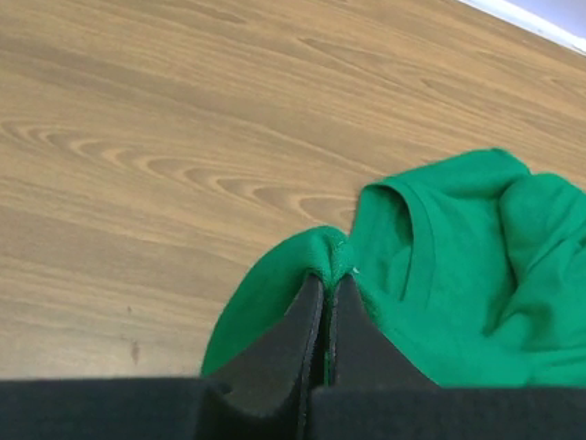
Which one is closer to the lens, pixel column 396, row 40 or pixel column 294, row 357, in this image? pixel column 294, row 357
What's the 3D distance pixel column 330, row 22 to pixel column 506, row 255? 271 millimeters
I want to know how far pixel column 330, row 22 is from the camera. 511 millimeters
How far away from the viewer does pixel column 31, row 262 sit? 347 millimeters
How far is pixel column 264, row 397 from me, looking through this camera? 70 millimeters
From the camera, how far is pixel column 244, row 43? 470 millimeters
